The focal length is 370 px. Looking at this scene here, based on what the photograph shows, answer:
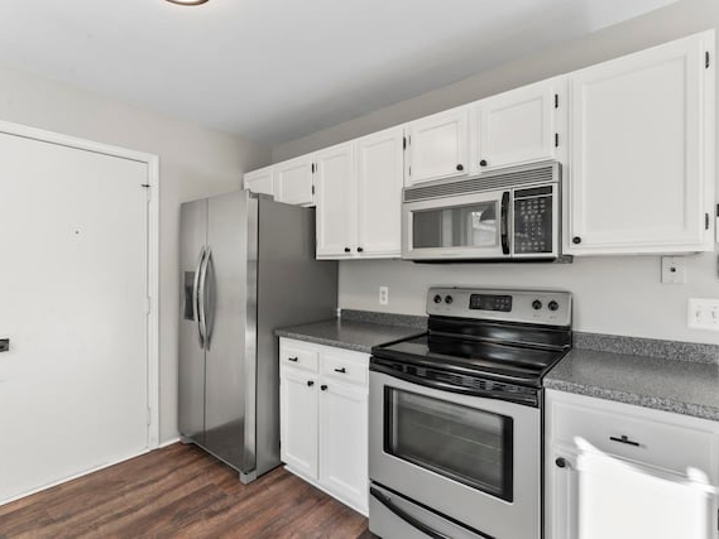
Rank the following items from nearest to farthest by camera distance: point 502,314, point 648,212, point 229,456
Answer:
point 648,212, point 502,314, point 229,456

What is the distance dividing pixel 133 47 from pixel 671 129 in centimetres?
259

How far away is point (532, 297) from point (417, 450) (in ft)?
3.28

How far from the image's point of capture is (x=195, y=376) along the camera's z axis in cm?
277

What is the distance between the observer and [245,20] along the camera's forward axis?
1.81m

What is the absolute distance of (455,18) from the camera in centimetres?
181

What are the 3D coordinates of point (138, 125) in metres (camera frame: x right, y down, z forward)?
(-1.63, -1.06, 2.75)

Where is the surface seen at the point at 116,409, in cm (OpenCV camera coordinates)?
(-172, 99, 264)

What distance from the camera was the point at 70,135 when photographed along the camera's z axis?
2429mm

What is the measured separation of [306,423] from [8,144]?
2.43 m

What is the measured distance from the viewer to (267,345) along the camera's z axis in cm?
246

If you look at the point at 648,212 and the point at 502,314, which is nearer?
the point at 648,212

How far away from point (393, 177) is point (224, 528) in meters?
2.17

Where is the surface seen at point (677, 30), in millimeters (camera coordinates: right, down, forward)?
(1457, -1093, 1706)

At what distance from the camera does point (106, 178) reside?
258 centimetres

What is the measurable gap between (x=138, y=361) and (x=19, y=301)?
820 millimetres

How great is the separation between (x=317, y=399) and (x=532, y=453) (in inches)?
49.1

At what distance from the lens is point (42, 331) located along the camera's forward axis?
2.32 metres

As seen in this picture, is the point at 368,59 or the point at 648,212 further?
the point at 368,59

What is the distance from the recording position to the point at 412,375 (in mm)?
1770

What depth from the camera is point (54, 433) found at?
237cm

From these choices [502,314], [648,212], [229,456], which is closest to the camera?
[648,212]

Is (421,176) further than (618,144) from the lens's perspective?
Yes
